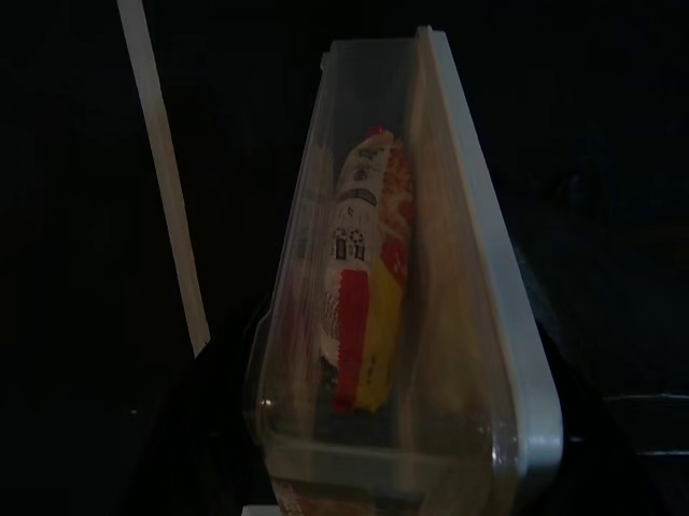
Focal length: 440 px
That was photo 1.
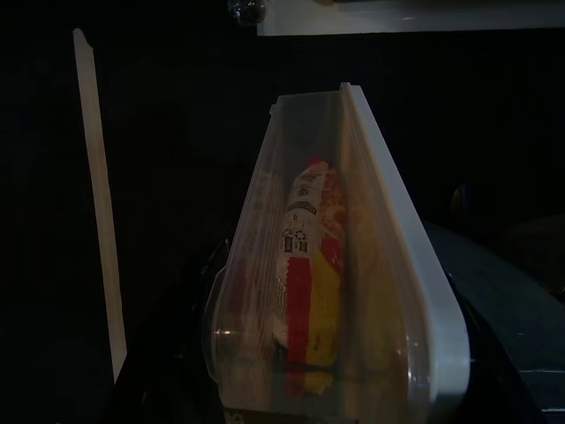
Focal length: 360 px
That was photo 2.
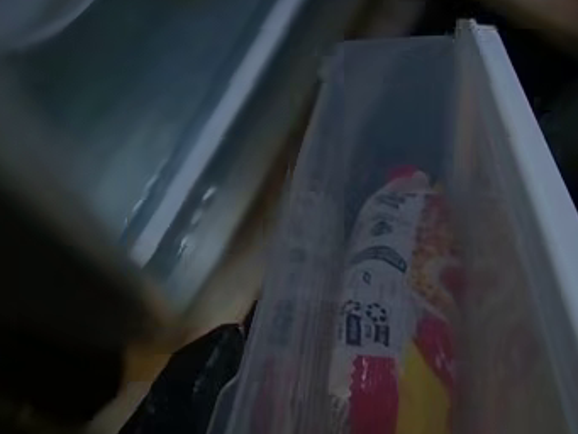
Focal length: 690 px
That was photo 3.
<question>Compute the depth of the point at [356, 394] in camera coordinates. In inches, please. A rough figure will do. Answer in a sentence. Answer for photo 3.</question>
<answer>It's about 3 inches away.</answer>
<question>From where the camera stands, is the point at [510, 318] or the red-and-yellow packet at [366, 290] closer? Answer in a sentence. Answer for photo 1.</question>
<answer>It looks like the point at [510, 318] is nearer.</answer>
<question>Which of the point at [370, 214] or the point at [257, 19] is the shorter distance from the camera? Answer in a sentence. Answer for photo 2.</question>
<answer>The point at [370, 214] is nearer.</answer>
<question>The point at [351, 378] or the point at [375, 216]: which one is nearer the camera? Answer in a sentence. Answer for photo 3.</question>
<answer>I'd say the point at [351, 378].</answer>
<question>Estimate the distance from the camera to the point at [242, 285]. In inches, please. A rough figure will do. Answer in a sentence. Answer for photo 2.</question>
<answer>Its depth is about 3 inches.</answer>
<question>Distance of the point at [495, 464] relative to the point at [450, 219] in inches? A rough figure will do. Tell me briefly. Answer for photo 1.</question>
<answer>3 inches or so.</answer>
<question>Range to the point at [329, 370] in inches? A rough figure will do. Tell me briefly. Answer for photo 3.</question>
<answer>Around 4 inches.</answer>
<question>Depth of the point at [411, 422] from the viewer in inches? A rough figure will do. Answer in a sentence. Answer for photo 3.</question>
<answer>The point at [411, 422] sits about 3 inches away.</answer>
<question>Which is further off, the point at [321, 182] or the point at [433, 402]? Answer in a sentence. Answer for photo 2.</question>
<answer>The point at [321, 182], it's more distant.</answer>
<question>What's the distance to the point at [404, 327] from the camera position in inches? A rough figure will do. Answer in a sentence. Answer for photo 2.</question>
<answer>I'd estimate 3 inches.</answer>
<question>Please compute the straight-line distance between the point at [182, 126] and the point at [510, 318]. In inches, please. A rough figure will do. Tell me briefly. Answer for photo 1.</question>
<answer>roughly 22 inches</answer>
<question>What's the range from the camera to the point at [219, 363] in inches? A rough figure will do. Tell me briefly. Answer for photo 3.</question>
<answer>Roughly 3 inches from the viewpoint.</answer>
